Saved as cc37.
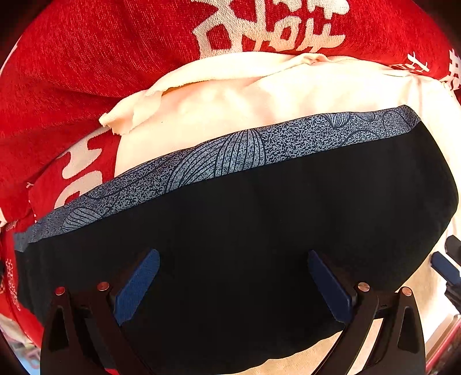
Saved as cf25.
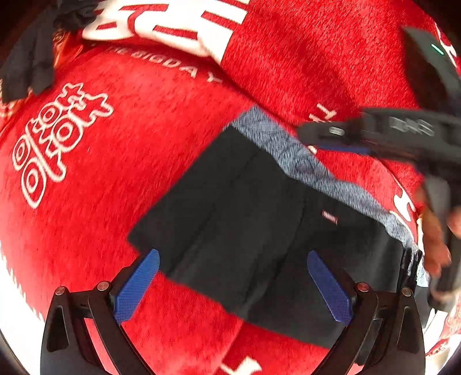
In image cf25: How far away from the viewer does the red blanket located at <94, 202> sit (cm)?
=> 13.2
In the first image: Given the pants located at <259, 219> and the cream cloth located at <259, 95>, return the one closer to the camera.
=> pants
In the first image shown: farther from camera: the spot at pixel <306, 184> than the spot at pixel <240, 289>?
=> Yes
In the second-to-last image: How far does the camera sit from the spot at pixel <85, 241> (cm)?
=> 13.0
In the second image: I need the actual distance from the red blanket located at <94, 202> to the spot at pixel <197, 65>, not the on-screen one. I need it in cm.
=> 25.0
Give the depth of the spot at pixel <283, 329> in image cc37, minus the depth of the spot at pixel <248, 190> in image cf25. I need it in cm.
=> -7.4
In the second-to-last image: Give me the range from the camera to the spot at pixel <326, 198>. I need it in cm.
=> 12.4
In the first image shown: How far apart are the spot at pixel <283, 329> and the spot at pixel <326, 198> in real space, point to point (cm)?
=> 10.2
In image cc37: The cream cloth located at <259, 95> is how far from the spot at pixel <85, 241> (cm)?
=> 23.2
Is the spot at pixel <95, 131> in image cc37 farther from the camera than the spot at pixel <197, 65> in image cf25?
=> No
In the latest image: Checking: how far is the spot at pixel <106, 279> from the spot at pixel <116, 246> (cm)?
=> 3.3
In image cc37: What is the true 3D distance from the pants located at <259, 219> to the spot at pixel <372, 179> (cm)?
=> 11.1
